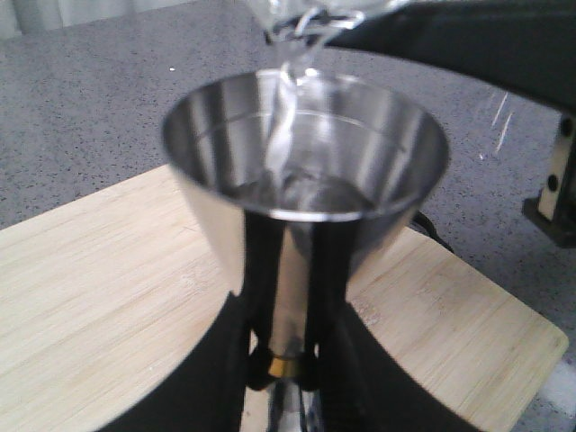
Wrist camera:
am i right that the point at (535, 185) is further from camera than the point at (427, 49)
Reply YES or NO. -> YES
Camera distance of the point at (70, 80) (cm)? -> 45.7 centimetres
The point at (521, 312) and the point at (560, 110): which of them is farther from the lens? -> The point at (521, 312)
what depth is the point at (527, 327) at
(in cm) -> 26.1 centimetres
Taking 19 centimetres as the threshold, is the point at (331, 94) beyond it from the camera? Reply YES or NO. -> NO
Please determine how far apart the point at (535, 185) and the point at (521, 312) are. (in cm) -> 16.6 centimetres
